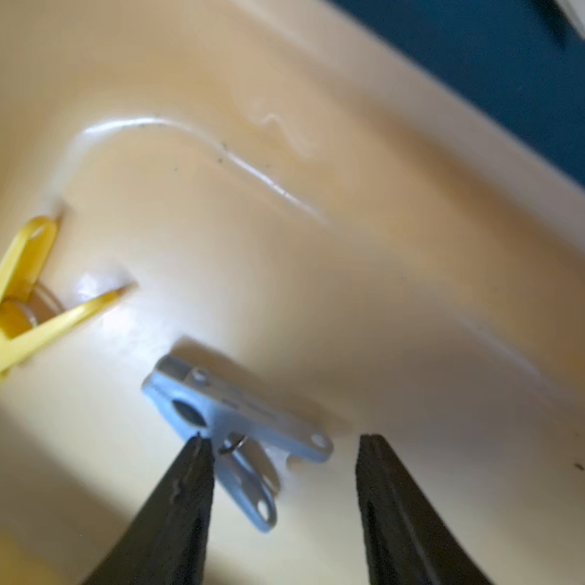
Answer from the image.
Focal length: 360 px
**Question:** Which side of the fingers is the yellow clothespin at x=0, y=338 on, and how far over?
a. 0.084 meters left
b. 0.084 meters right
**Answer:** a. 0.084 meters left

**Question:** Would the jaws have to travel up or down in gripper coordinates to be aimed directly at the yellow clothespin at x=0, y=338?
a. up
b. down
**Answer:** a. up

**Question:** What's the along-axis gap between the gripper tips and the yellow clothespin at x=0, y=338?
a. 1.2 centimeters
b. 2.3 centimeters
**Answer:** b. 2.3 centimeters

